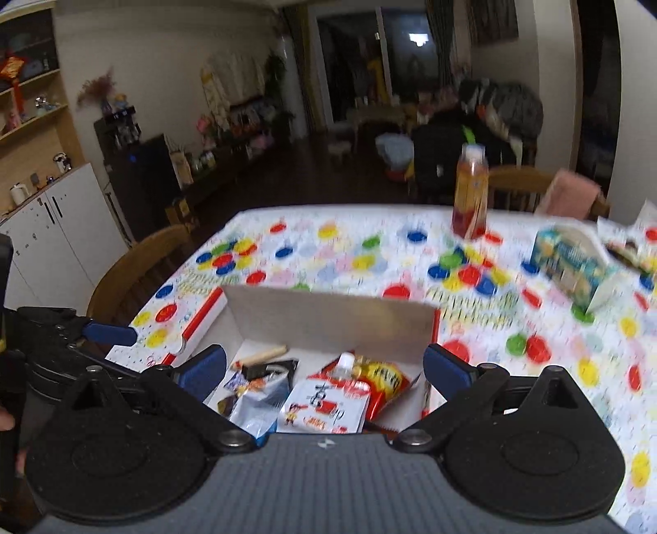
point (229, 81) distance to camera ... 3.2 m.
point (178, 90) depth ... 2.5 m.
range offset point (261, 144) behind point (140, 224) ... 1.5 m.
camera-to-point (303, 114) distance ... 4.5 m.
